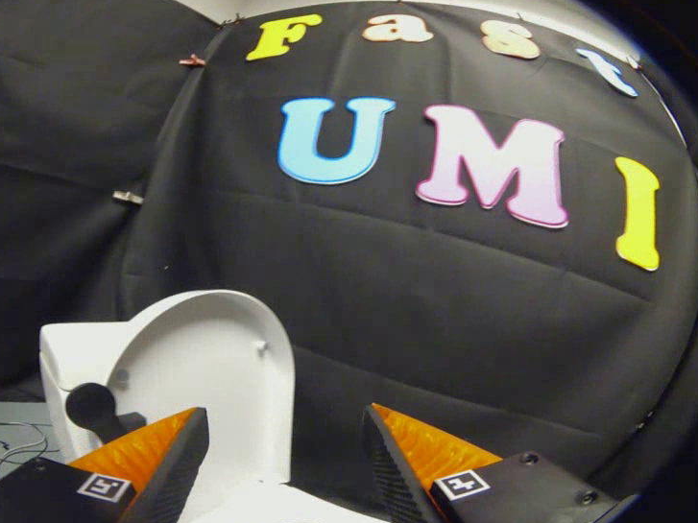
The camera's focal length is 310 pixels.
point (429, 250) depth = 0.68 meters
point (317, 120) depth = 0.86 meters
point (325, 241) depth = 0.76 meters
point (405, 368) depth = 0.64 meters
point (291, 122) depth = 0.89 meters
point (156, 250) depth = 0.93 meters
